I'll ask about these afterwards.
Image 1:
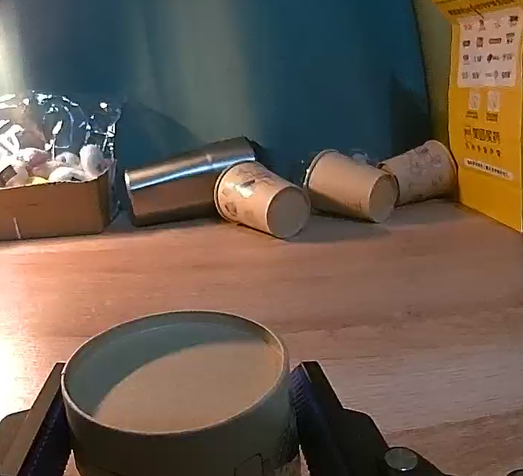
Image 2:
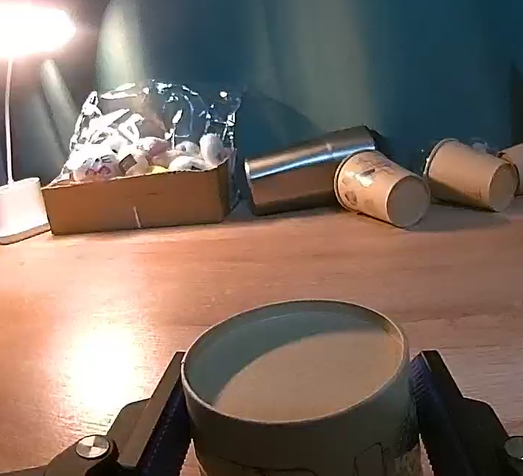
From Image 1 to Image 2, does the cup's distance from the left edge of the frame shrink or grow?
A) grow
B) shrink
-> A
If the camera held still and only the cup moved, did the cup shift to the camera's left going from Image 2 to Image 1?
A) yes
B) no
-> A
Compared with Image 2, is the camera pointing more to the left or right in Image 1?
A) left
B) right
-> B
